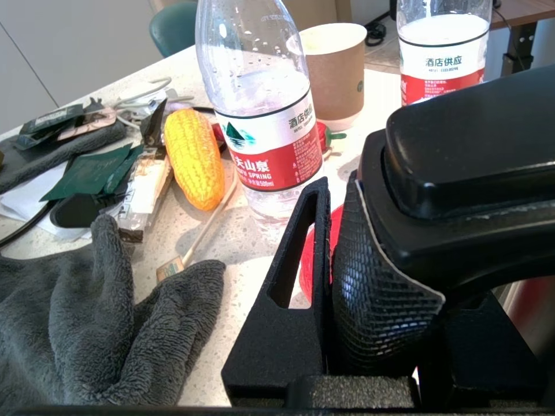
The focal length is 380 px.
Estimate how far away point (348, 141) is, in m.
0.404
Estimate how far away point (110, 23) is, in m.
1.543
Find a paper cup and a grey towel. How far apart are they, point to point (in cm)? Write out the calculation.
Paper cup: pixel (333, 69), depth ≈ 37.2 cm
Grey towel: pixel (76, 323), depth ≈ 22.6 cm
Gap in the image plane ≈ 26.0 cm
Depth gap = 37.2 - 22.6 = 14.6 cm
Straight-line distance = √(gap in the image plane² + depth gap²) = √(26.0² + 14.6²) = 29.8 cm
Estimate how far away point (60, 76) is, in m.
1.446
